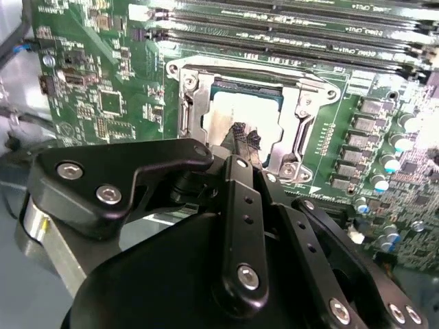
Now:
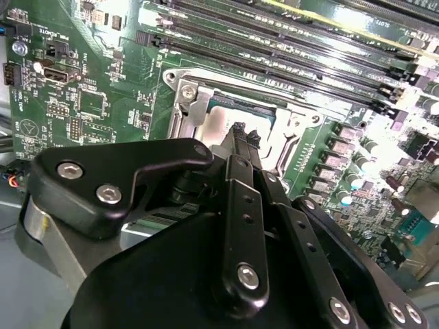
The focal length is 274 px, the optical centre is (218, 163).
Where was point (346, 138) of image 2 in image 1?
[372, 113]
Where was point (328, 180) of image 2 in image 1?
[357, 163]
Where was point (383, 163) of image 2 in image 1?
[426, 139]
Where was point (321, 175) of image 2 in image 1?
[345, 158]
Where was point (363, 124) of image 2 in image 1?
[394, 94]
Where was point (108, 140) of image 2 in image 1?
[129, 136]
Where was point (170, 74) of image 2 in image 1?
[173, 65]
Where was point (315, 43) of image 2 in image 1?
[318, 8]
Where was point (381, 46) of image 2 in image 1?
out of view
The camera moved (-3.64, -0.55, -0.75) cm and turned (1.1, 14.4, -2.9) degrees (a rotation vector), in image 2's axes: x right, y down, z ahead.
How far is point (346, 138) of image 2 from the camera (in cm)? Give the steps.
In image 1: (372, 113)
Lens distortion: small
Without the rotation = (372, 113) rotated by (-1.1, -14.4, 2.9) degrees = (293, 129)
Parallax in x = 293 - 346 = -53 px
Pixels from centre = 293 - 218 = 75 px
Depth = (focal length * move right - pixels from centre * move ahead) / parallax = (274 * (-3.64) - 75 * (-0.75)) / (-53) = (-997.36 - (-56.25)) / (-53) = -941.11 / (-53) = 17.8 cm
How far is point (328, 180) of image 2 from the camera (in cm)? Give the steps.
In image 1: (357, 163)
Lens distortion: small
Without the rotation = (357, 163) rotated by (-1.1, -14.4, 2.9) degrees = (279, 173)
Parallax in x = 279 - 328 = -49 px
Pixels from centre = 279 - 218 = 61 px
Depth = (focal length * move right - pixels from centre * move ahead) / parallax = (274 * (-3.64) - 61 * (-0.75)) / (-49) = (-997.36 - (-45.75)) / (-49) = -951.61 / (-49) = 19.4 cm
